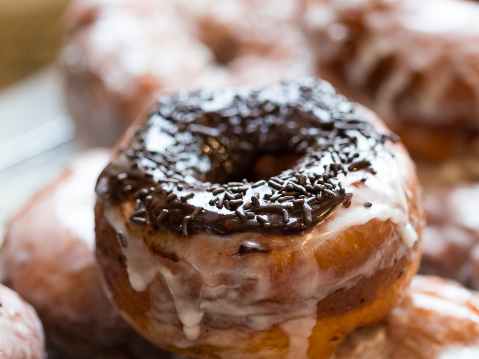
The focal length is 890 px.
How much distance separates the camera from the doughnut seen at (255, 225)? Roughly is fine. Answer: Looks like 0.22m.
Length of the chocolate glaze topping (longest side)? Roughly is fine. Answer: close to 0.08m
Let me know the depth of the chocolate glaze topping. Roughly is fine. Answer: Estimated at 0.26m.
